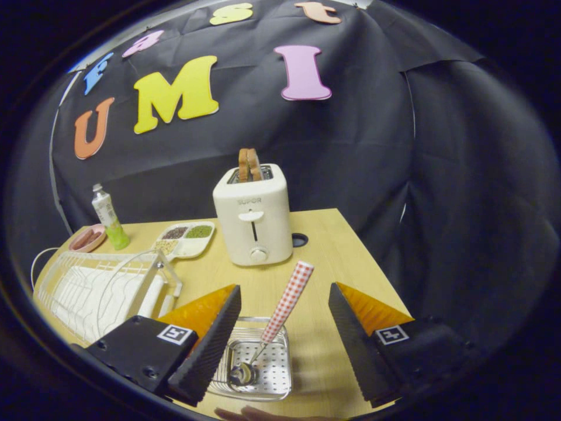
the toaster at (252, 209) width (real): 12.0 centimetres
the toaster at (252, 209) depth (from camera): 29.2 centimetres
